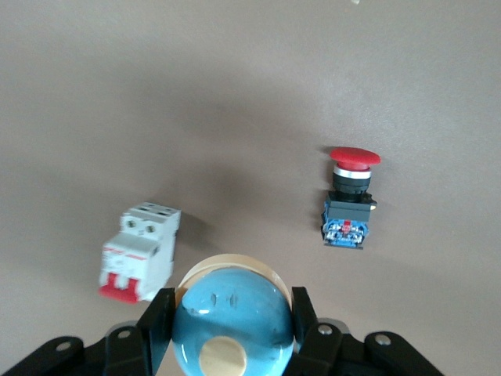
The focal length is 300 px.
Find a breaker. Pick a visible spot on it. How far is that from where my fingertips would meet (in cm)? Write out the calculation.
Where the fingertips would meet: at (232, 299), depth ≈ 16.4 cm
Breaker: at (138, 256), depth ≈ 23.5 cm
Forward = object depth - fingertip depth = 23.5 - 16.4 = 7.1 cm
Right of the fingertips ≈ -7.8 cm
Down from the fingertips ≈ -0.7 cm
Straight-line distance = √(forward² + right² + down²) = √(7.1² + (-7.8)² + (-0.7)²) = 10.6 cm
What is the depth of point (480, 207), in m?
0.25
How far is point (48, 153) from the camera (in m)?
0.29
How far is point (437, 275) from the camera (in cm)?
27.1
